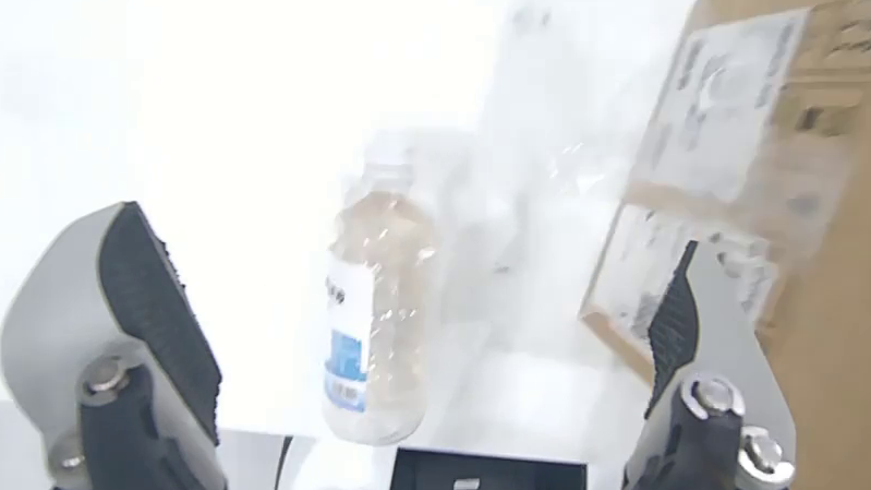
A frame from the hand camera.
<question>Do you know how wide the bottle at pixel x=384, y=246 is, in meters? Tell me briefly.</question>
<answer>Roughly 0.062 meters.</answer>
<question>I'd like the real length of the bottle at pixel x=384, y=246, please. Give it in meters. Tell me briefly.</question>
<answer>Around 0.190 meters, longest side.</answer>
